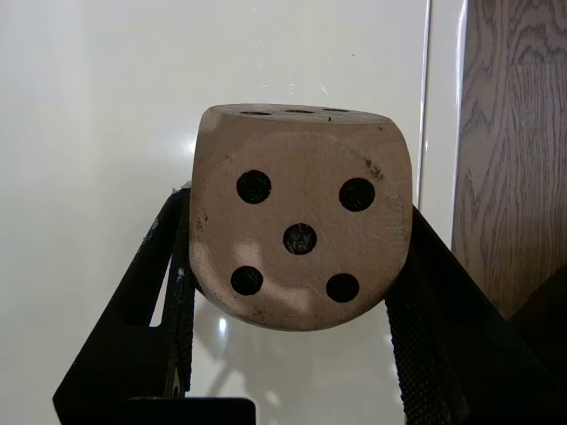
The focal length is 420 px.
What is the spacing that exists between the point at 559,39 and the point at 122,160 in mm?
639

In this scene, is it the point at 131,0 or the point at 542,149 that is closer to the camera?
the point at 131,0

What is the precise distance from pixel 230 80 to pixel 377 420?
215 mm

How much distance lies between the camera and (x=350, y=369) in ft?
0.816

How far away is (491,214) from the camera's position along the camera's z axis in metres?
0.645

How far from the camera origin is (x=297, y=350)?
0.248 meters

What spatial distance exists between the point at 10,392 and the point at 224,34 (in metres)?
0.268

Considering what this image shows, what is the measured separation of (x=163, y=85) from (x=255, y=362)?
170 mm

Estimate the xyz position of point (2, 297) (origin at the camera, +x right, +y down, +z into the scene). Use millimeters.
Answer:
(-182, 55, 253)

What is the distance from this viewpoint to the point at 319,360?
9.77 inches

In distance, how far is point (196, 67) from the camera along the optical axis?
0.747 feet

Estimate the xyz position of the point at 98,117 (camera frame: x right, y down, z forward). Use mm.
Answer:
(-108, -55, 233)

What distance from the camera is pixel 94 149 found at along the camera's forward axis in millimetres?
236

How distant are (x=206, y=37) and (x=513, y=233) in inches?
22.84

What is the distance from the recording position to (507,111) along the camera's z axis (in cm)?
62.8

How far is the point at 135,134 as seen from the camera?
0.234m

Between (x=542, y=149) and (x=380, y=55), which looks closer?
(x=380, y=55)

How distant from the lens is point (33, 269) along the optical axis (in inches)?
9.81

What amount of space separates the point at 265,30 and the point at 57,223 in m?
0.166

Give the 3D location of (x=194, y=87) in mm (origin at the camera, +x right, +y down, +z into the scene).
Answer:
(-51, -69, 229)
